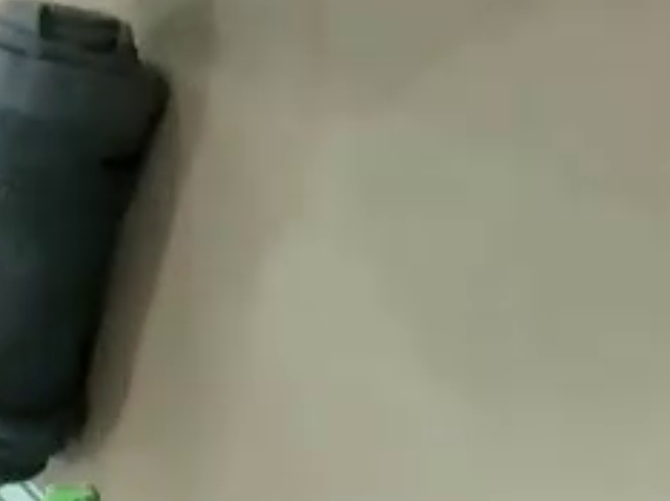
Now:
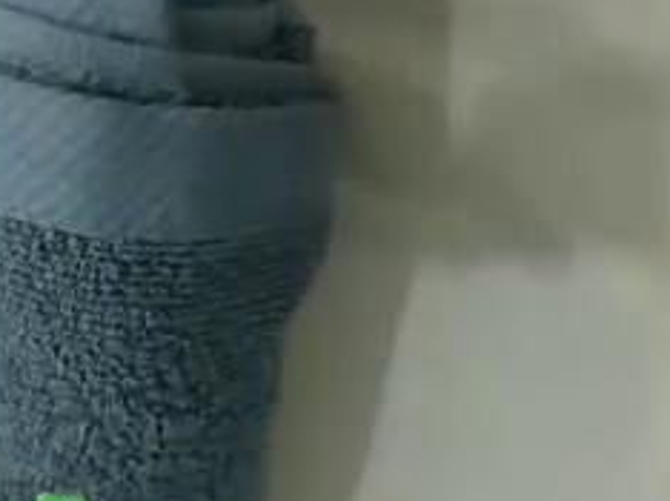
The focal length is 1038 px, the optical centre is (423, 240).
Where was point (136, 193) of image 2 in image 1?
[20, 93]
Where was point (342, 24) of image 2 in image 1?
[178, 55]
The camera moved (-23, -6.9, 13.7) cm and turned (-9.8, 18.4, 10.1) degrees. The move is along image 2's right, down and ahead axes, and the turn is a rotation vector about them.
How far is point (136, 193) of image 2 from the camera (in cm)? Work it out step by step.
In image 1: (20, 93)
Lens distortion: too large to triangulate
Depth by eye ≈ 15.7 cm
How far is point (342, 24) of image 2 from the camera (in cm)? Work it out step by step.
In image 1: (178, 55)
Lens distortion: too large to triangulate
Depth by eye ≈ 21.5 cm
